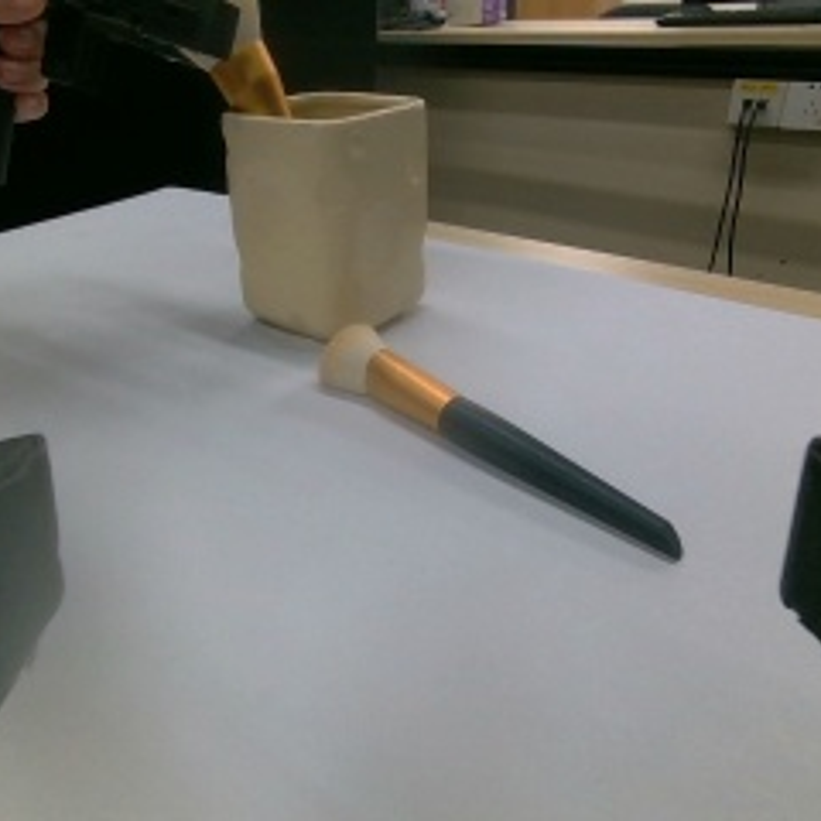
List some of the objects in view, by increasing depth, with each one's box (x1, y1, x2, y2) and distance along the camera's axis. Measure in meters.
makeup brush: [318, 325, 681, 561], 0.320 m
beige ceramic cup: [222, 92, 428, 339], 0.333 m
white power outlet: [725, 79, 787, 130], 1.251 m

